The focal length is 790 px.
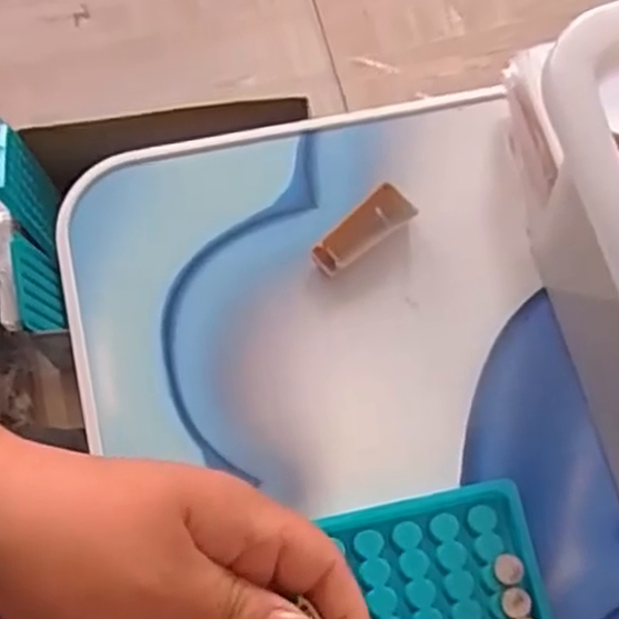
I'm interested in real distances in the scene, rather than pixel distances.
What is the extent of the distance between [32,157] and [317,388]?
0.601m

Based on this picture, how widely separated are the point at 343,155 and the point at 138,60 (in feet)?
2.508

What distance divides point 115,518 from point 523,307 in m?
0.218

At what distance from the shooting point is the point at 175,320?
35.1cm

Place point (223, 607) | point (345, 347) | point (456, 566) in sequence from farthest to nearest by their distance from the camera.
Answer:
point (345, 347) > point (456, 566) > point (223, 607)

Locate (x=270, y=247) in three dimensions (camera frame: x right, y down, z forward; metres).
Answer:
(-0.018, -0.026, 0.368)

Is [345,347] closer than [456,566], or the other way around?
[456,566]

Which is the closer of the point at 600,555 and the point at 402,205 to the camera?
the point at 600,555

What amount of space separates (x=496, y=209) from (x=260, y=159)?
0.112m

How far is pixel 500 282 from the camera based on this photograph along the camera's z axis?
1.203ft

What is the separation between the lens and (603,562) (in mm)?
323

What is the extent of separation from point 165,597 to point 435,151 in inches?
9.80

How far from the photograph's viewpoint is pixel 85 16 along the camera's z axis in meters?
1.063

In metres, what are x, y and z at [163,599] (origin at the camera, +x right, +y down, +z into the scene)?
(-0.041, 0.083, 0.215)

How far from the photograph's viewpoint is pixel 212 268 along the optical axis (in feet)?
1.179

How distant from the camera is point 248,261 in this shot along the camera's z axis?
1.190 feet

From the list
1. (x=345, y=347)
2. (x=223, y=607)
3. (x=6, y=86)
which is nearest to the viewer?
(x=223, y=607)

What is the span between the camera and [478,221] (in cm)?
37.6

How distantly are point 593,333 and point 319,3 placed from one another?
2.646ft

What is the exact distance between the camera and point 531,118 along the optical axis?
37.9cm

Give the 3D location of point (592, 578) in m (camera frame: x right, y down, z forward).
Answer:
(0.118, 0.113, 0.321)

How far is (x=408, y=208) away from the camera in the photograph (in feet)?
1.213

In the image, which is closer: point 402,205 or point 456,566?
point 456,566
